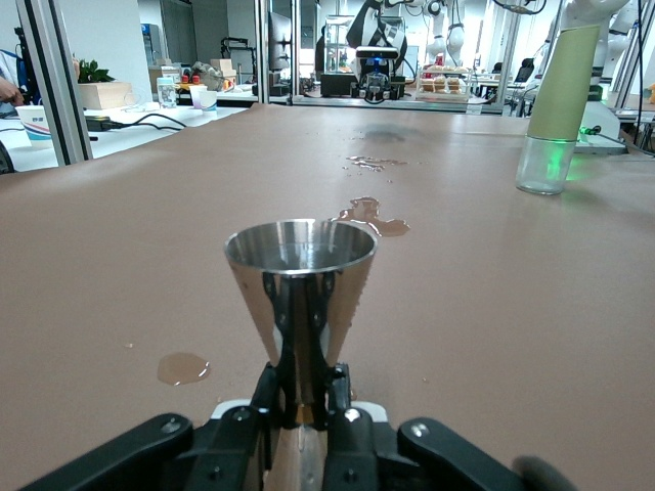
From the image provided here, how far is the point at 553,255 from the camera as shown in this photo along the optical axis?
41.9 cm

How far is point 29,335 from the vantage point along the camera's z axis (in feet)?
0.897

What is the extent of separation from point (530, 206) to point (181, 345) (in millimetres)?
504

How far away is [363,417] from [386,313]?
0.644 ft

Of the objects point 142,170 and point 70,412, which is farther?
point 142,170

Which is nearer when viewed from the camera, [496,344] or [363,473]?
[363,473]

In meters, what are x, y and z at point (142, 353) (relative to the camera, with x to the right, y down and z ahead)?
(-0.124, 0.068, 0.261)

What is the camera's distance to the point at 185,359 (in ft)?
0.842

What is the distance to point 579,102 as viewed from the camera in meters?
0.567

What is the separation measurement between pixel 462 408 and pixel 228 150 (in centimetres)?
76.1

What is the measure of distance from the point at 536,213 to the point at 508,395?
0.375m

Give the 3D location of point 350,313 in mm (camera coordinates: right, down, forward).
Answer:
(6, 19, 120)

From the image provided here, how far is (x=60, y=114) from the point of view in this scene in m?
0.610

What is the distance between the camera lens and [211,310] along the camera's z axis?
0.307m

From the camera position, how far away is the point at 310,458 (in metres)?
0.133

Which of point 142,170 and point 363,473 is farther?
point 142,170

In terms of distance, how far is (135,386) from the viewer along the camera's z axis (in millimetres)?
234

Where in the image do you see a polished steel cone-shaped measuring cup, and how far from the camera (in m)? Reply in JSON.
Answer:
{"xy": [301, 292], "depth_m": 0.106}
